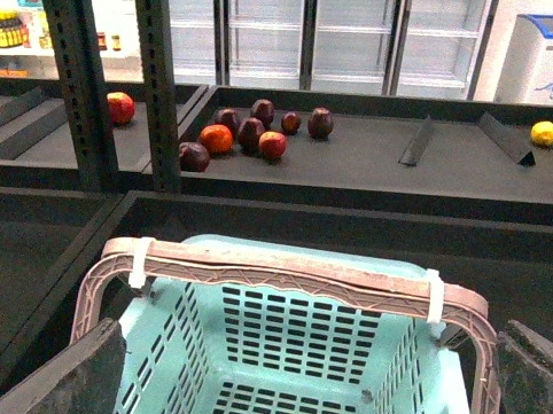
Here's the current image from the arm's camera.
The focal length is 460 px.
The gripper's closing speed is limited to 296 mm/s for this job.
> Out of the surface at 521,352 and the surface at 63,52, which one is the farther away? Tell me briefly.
The farther one is the surface at 63,52.
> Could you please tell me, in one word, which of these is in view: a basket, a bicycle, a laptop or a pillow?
Basket
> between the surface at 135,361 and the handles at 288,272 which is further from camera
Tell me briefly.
It would be the surface at 135,361.
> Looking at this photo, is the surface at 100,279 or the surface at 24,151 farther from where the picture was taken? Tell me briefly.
Farther: the surface at 24,151
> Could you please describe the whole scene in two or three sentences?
A pale mint-green basket with slotted sides and a pinkish-brown handle sits in the foreground on a dark surface. Behind it is a dark display stand holding a small group of red and dark red fruits, with a yellow one at the right. White shelving units are visible in the background.
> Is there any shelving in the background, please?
Yes, there is.
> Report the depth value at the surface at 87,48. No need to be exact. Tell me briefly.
Around 807 mm.
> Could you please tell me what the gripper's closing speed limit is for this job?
The gripper's closing speed limit is 296 mm/s.
